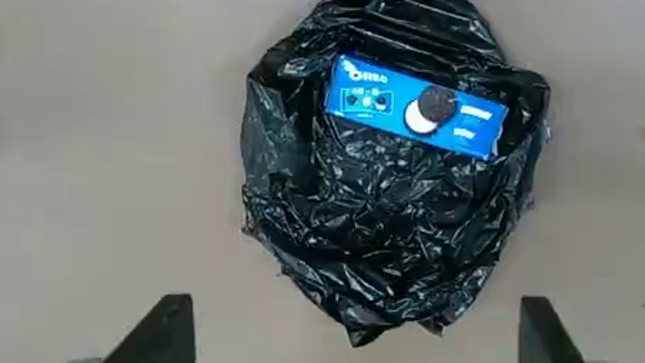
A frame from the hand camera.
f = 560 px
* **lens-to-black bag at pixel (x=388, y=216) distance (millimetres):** 643
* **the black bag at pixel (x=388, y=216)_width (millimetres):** 331
